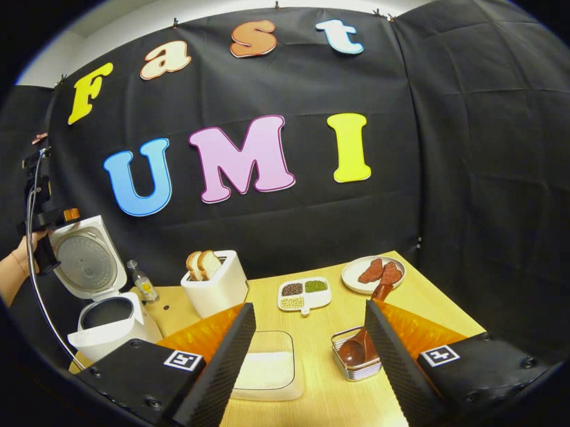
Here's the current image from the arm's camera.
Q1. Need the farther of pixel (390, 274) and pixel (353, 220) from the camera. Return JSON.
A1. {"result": "pixel (353, 220)"}

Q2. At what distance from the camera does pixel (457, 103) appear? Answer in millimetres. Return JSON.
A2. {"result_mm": 567}

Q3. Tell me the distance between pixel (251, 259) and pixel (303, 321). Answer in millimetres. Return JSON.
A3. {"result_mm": 415}

